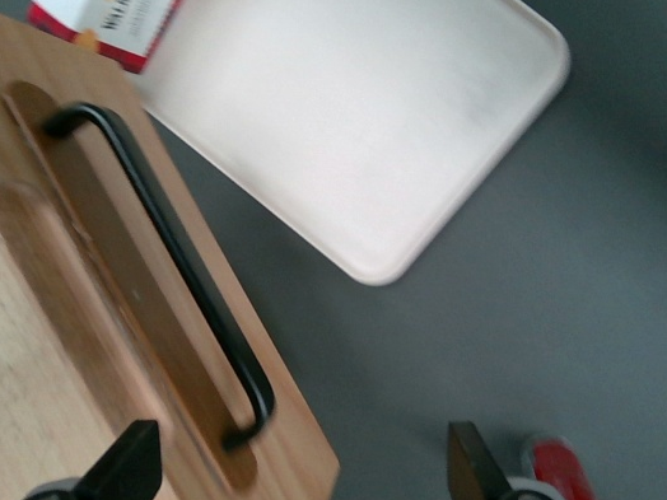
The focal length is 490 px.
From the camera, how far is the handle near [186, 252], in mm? 210
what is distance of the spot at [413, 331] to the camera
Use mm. 472
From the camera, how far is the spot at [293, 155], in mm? 464
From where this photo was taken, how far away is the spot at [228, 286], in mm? 301
